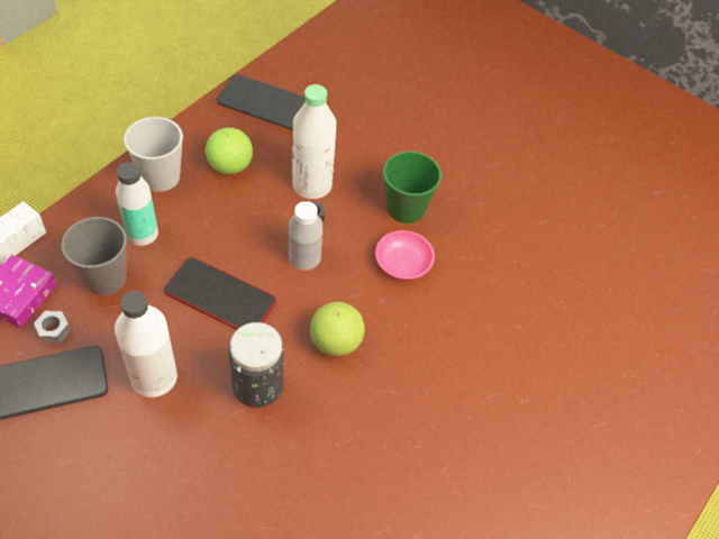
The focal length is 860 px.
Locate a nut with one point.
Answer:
(48, 320)

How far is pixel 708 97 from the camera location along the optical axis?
1515 mm

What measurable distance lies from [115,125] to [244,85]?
120.4cm

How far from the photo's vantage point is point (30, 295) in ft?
3.830

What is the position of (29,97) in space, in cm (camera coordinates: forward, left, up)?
(257.1, 98.5, 51.5)

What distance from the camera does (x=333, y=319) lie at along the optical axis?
3.721 feet

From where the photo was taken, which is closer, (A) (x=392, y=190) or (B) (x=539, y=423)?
(B) (x=539, y=423)

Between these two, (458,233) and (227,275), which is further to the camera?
(458,233)

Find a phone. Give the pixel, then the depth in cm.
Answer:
[261, 100], 143.6 cm

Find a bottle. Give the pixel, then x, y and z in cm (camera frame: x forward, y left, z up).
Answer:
(305, 237), at (119.3, 7.6, 4.4)

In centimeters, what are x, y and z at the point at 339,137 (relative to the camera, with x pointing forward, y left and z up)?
(141.2, 3.2, 21.7)

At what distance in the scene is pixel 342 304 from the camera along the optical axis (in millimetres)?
1154

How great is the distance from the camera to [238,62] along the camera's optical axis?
2721 millimetres

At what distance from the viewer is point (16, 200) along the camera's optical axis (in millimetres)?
2348

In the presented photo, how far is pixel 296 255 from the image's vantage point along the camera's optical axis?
4.043 feet

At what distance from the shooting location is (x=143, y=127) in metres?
1.292

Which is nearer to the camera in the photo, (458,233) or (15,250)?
(15,250)

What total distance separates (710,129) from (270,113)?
29.75 inches

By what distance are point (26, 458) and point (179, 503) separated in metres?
0.200

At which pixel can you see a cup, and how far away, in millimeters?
(410,180), 1329 millimeters

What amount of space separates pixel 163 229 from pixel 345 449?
17.19 inches
